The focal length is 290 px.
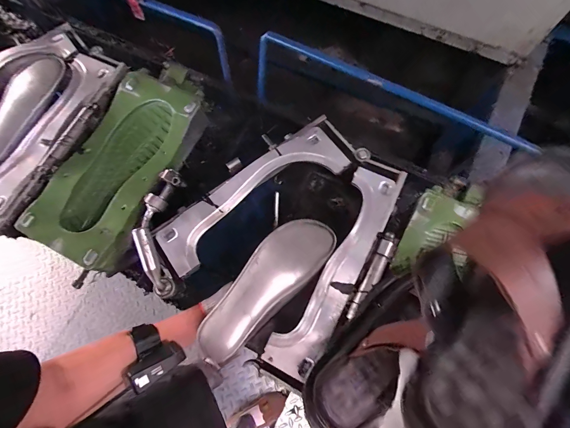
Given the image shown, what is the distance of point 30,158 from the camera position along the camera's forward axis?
529mm

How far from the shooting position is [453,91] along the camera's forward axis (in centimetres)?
97.6

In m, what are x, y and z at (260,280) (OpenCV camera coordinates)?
(-0.038, 0.102, 0.452)

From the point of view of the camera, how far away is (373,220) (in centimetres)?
48.4

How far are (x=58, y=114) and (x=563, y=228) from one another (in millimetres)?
733

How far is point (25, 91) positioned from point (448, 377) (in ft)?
2.658

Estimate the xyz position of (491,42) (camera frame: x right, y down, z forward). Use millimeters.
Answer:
(580, -481, 822)

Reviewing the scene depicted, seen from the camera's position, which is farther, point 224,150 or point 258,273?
point 224,150

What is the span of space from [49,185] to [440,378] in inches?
25.44

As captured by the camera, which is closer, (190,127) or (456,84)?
(190,127)

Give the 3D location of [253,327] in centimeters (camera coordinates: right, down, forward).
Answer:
(-4.7, 17.1, 44.0)

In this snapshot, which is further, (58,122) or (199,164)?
(199,164)

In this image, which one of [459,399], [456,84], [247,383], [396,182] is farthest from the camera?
[247,383]

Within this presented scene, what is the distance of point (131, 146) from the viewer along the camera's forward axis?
1.871 ft

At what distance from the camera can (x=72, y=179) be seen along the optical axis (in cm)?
53.4

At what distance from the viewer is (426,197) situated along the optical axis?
18.82 inches

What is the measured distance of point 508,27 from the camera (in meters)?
0.789

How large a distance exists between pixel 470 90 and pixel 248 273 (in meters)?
0.939

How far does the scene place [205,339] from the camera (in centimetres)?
43.6

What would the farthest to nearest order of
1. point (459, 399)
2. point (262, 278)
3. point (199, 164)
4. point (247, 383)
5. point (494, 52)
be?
point (247, 383) → point (494, 52) → point (199, 164) → point (262, 278) → point (459, 399)

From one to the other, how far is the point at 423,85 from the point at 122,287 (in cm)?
142.0

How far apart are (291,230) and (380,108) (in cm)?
111.8

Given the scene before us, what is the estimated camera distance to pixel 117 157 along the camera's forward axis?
0.563 meters
